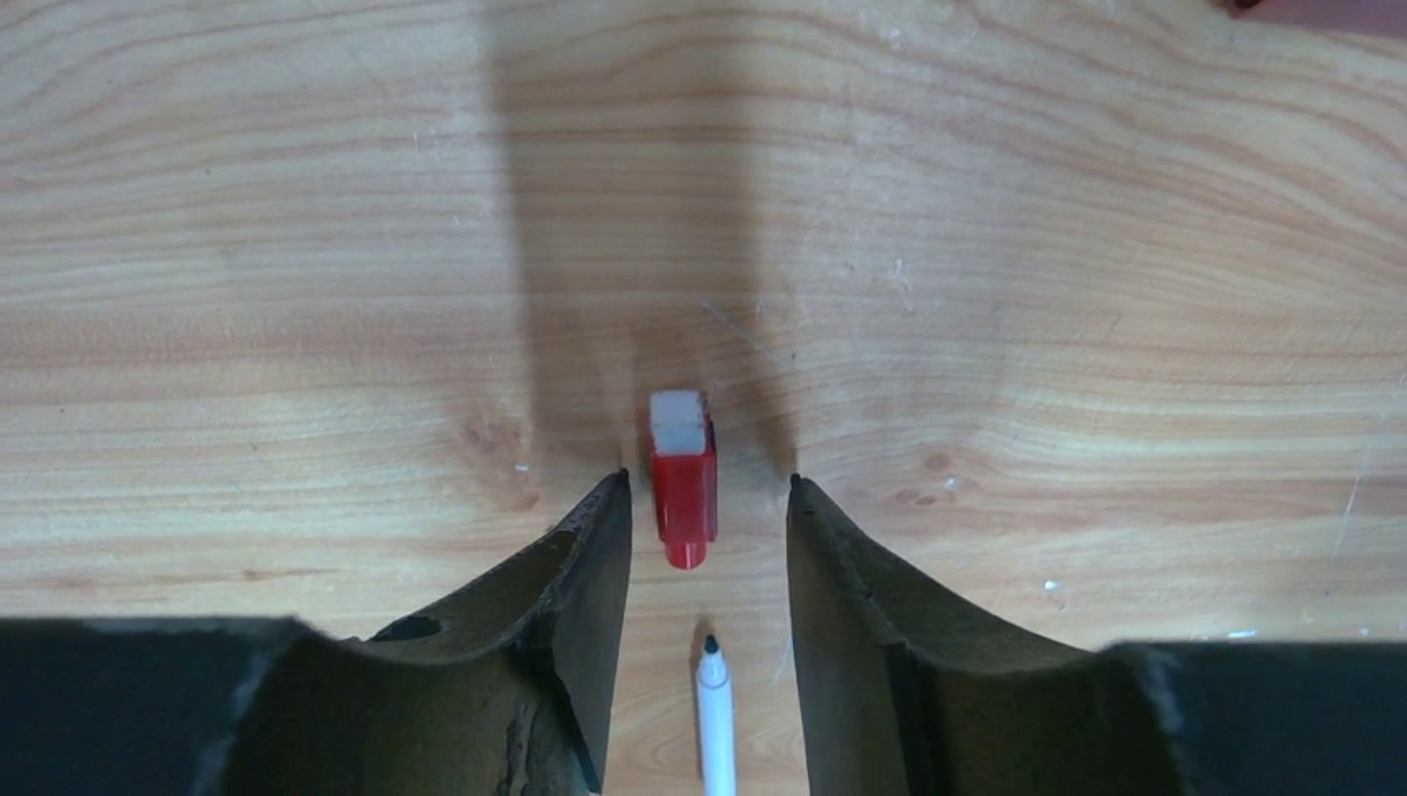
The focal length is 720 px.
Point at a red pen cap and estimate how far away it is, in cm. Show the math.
Position in the image: (681, 427)
Edges: (653, 480), (716, 479)
Span in pixels = √((716 − 653)² + (480 − 479)²) = 63 px
True span ≈ 1.2 cm
Distance = focal length × true span ÷ span in pixels = 720 × 1.2 ÷ 63 = 13.7 cm
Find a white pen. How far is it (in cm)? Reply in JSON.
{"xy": [710, 680], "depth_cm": 18.7}
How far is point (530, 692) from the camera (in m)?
0.07
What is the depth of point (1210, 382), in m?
0.15
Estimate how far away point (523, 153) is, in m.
0.11
